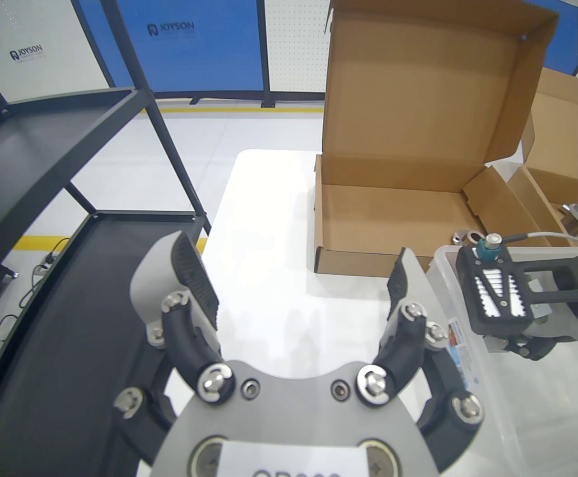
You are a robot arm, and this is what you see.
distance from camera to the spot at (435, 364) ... 7.4 cm.
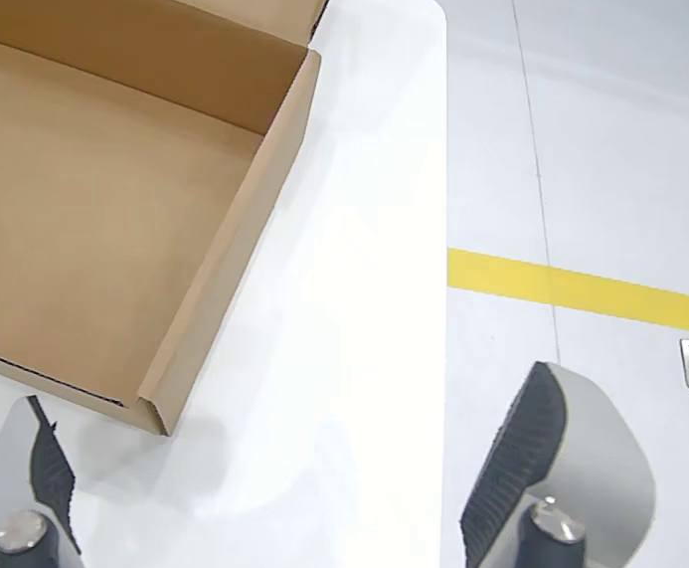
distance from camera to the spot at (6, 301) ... 22.7 cm.
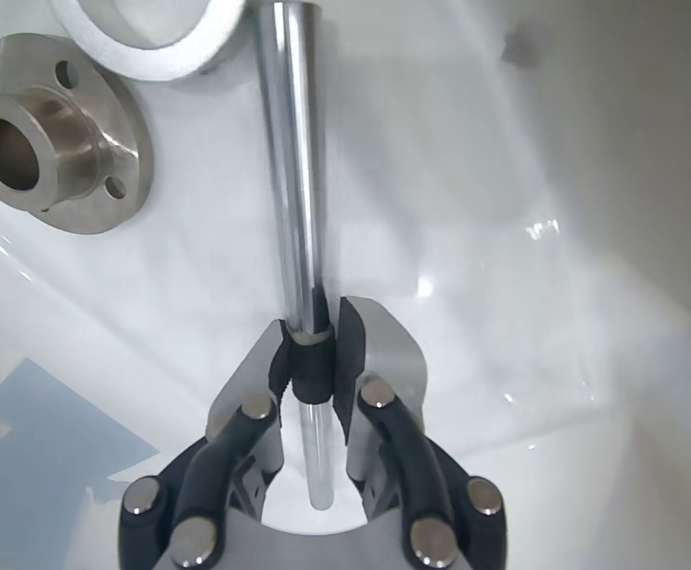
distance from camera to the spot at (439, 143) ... 9.9 cm.
